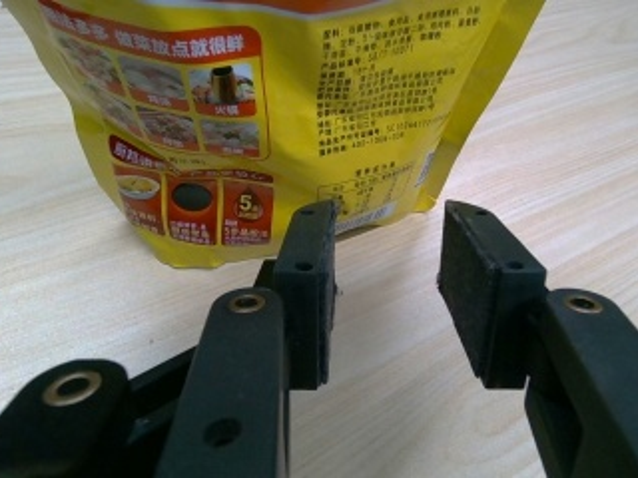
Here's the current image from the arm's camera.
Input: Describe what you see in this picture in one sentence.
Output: A black two-fingered gripper is held in front of a yellow and red food packet with Chinese writing, standing on a pale wood-grain surface.
Input: Does the surface at (316, 359) lie beyond 19 centimetres of the camera? Return a boolean.
Output: false
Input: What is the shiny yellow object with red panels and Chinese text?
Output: It is a plastic food packet.
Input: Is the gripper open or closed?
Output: The gripper is open.
